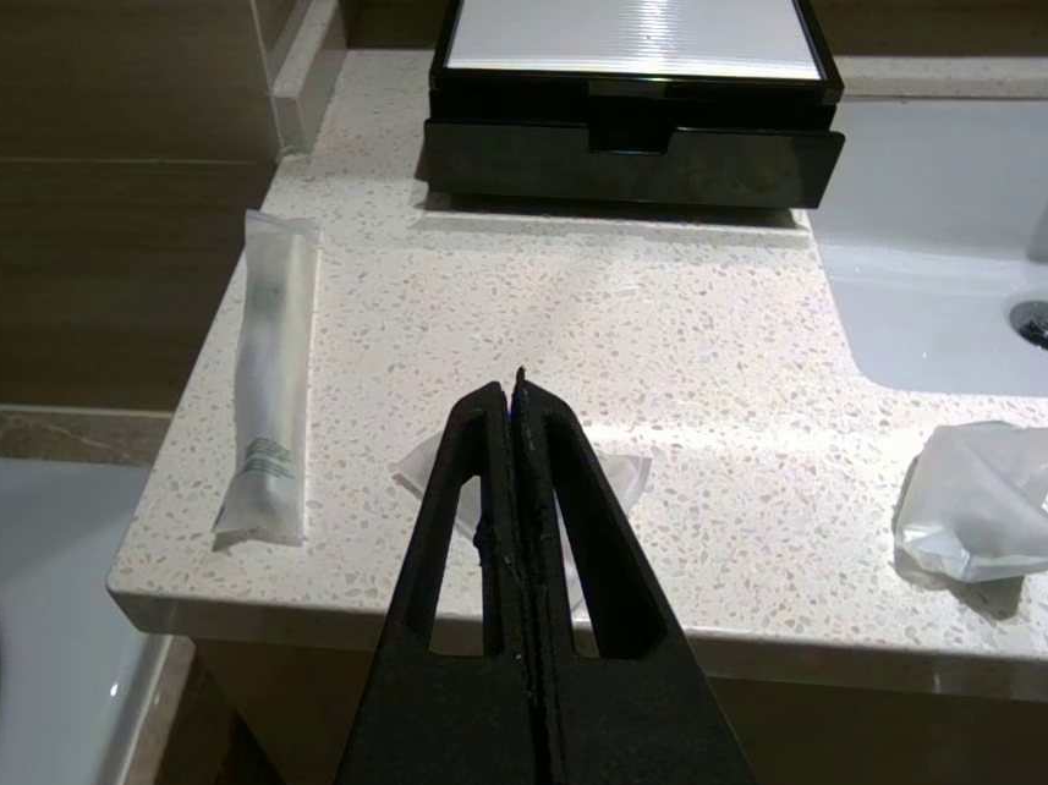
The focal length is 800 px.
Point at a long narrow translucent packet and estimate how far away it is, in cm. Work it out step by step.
Position in the image: (268, 379)
Edge pixels: (233, 380), (305, 383)
Span in pixels = sqrt((305 - 233)^2 + (383 - 380)^2) = 72 px
Physical span ≈ 3.2 cm
Distance from the camera = focal length * physical span / span in pixels = 800 * 3.2 / 72 = 35.6 cm
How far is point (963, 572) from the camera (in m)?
0.29
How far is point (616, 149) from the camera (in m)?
0.42
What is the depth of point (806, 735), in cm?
37.4
